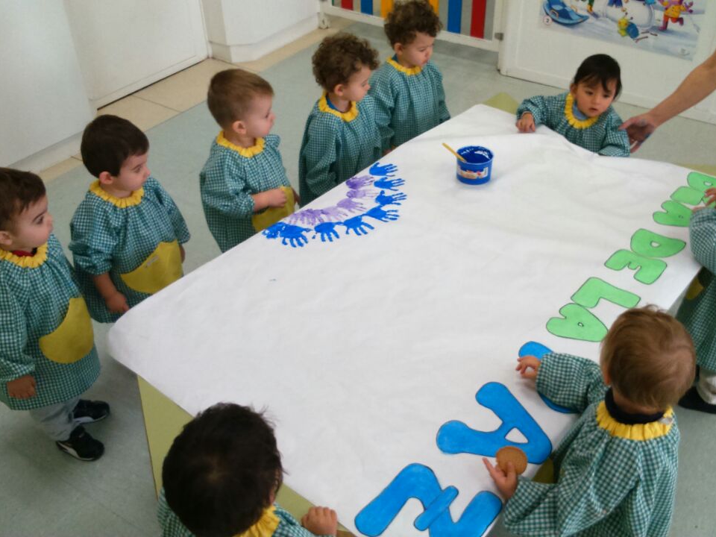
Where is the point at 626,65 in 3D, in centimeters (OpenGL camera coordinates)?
(143, 109, -366)

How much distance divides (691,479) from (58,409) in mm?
1788

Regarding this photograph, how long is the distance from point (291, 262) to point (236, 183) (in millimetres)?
419

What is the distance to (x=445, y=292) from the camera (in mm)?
1656

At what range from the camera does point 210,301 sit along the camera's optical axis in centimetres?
166

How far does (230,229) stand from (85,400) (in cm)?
69

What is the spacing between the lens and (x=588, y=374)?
53.6 inches

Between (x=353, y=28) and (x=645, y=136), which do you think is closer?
(x=645, y=136)

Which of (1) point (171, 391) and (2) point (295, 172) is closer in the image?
(1) point (171, 391)

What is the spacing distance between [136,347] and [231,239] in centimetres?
78

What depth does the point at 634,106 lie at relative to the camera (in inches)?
147

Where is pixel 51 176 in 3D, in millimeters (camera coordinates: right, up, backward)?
(-1441, 434, -3397)

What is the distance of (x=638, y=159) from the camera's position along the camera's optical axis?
84.3 inches

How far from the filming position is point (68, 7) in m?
3.55

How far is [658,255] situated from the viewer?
1751 millimetres

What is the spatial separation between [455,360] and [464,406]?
0.41ft

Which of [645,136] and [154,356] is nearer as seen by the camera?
[154,356]

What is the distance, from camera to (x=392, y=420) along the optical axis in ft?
4.48

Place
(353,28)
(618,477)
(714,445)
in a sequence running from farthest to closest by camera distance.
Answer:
(353,28), (714,445), (618,477)

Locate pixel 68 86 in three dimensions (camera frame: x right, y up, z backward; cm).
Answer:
(-134, 85, -335)

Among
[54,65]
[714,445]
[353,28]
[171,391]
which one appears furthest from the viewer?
[353,28]

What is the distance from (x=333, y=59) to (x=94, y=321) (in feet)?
4.19

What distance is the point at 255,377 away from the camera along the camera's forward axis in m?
1.47
